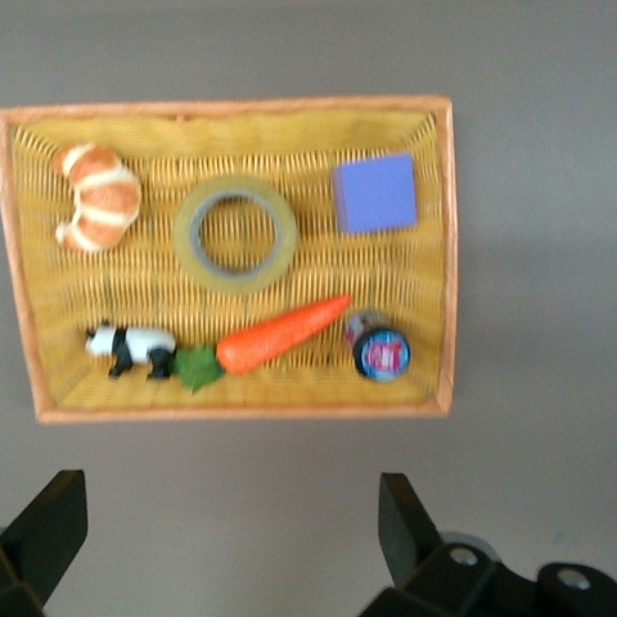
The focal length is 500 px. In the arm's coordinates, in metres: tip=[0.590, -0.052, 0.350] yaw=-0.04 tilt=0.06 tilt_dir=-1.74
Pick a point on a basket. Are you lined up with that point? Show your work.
Basket: at (287, 142)
Spot straight below the gripper: (256, 327)
Gap right in the picture ≈ 0.032 m
Gap up in the picture ≈ 0.175 m
Picture right, in the arm's axes = (cos(yaw), sin(yaw)) = (cos(-0.04), sin(-0.04)) = (0.999, -0.040)
Picture up, in the arm's axes = (-sin(yaw), cos(yaw)) = (0.040, 0.999)
Move = gap right · picture right + gap up · picture up = 0.032 · (0.999, -0.040) + 0.175 · (0.040, 0.999) = (0.039, 0.174) m
New position = tip + move = (0.590, -0.052) + (0.039, 0.174) = (0.629, 0.122) m
Length of the move = √(0.039² + 0.174²) = 0.178 m
Lined up (within 0.02 m)? 0.178 ≥ 0.02, so no
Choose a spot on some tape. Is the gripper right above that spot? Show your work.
Tape: at (215, 277)
Spot straight below the gripper: (256, 327)
Gap right in the picture ≈ -0.036 m
Gap up in the picture ≈ 0.053 m
Picture right, in the arm's axes = (cos(yaw), sin(yaw)) = (cos(-0.04), sin(-0.04)) = (0.999, -0.040)
Picture up, in the arm's axes = (-sin(yaw), cos(yaw)) = (0.040, 0.999)
Move = gap right · picture right + gap up · picture up = -0.036 · (0.999, -0.040) + 0.053 · (0.040, 0.999) = (-0.034, 0.054) m
New position = tip + move = (0.590, -0.052) + (-0.034, 0.054) = (0.556, 0.002) m
Length of the move = √((-0.034)² + 0.054²) = 0.064 m
Lined up (within 0.02 m)? 0.064 ≥ 0.02, so no
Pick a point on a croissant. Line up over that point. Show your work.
Croissant: at (107, 187)
Spot straight below the gripper: (256, 327)
Gap right in the picture ≈ -0.130 m
Gap up in the picture ≈ 0.134 m
Picture right, in the arm's axes = (cos(yaw), sin(yaw)) = (cos(-0.04), sin(-0.04)) = (0.999, -0.040)
Picture up, in the arm's axes = (-sin(yaw), cos(yaw)) = (0.040, 0.999)
Move = gap right · picture right + gap up · picture up = -0.130 · (0.999, -0.040) + 0.134 · (0.040, 0.999) = (-0.125, 0.139) m
New position = tip + move = (0.590, -0.052) + (-0.125, 0.139) = (0.465, 0.087) m
Length of the move = √((-0.125)² + 0.139²) = 0.187 m
Lined up before the move (within 0.02 m)? 0.187 ≥ 0.02, so no
